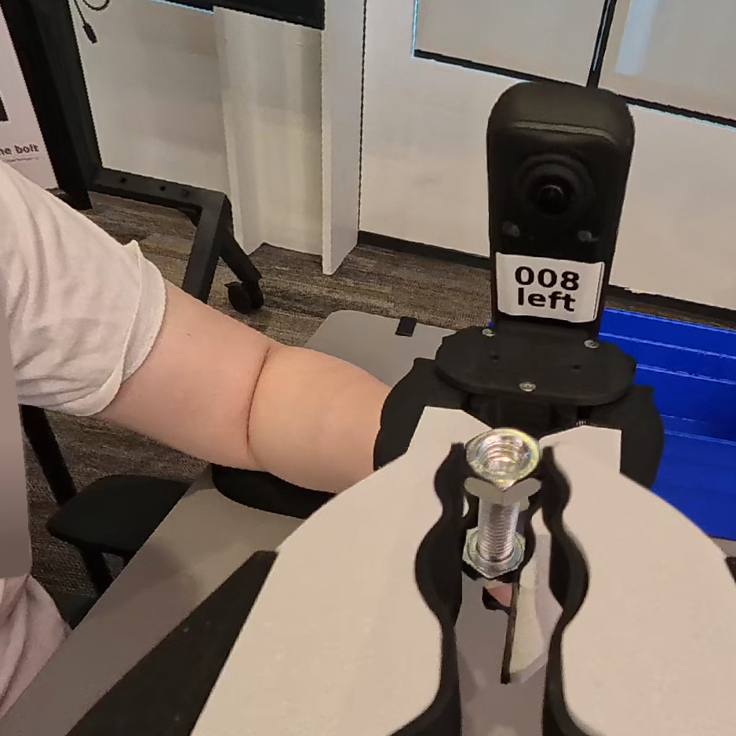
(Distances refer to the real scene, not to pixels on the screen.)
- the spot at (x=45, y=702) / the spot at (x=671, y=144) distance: 111.9 inches
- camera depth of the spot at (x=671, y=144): 101.5 inches
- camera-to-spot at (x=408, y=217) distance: 119.4 inches
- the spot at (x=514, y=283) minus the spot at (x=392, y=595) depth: 6.3 inches
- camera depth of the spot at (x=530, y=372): 8.8 inches
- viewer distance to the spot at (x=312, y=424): 17.1 inches
